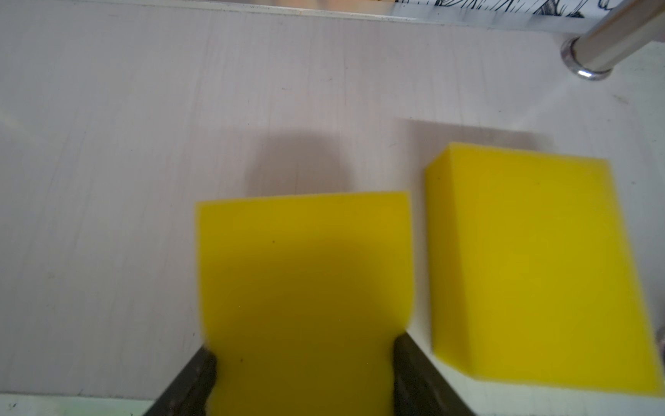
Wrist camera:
- Let me know how far beyond the spot at 280,273 the spot at 501,349 sits along the viewing direction.
- The range offset of the spot at 501,349 beyond the spot at 280,273 is 0.9 inches.
- Say which is nearer to the lens: the spot at 213,126 or the spot at 322,310.
- For the spot at 213,126 versus the spot at 322,310, closer to the camera is the spot at 322,310.
- What is the distance between the camera and the spot at 355,124?
- The distance from the camera to the spot at 355,124 is 5.7 inches.
- What's the length of the vector from the spot at 396,302 to the spot at 501,349?
- A string stretched from the spot at 396,302 to the spot at 501,349 would measure 1.9 inches.
- Give the depth of the spot at 396,302 relative to the camera.
- From where the picture was taken, the spot at 396,302 is about 3.4 inches away.
- Find the distance between the spot at 38,291 and the camera.
- The camera is separated from the spot at 38,291 by 4.2 inches.
- If I drew a straight line from the spot at 322,310 to the spot at 280,273, how long would it be?
- The distance separating the spot at 322,310 and the spot at 280,273 is roughly 0.7 inches.
- What is the Euclidean distance between the spot at 213,126 and the spot at 38,291?
- The vector from the spot at 213,126 to the spot at 38,291 has a length of 4.1 inches.
